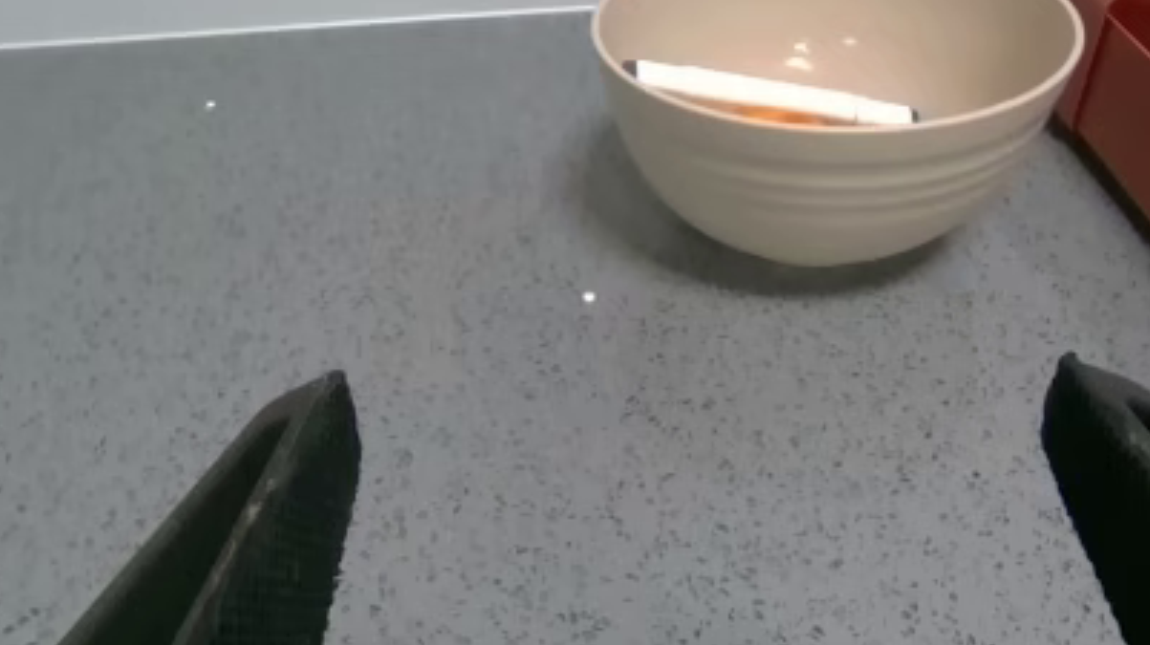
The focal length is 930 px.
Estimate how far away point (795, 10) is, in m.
0.46
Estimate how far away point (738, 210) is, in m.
0.37
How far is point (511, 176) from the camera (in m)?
0.48
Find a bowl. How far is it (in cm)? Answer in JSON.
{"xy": [910, 21], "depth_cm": 44.4}
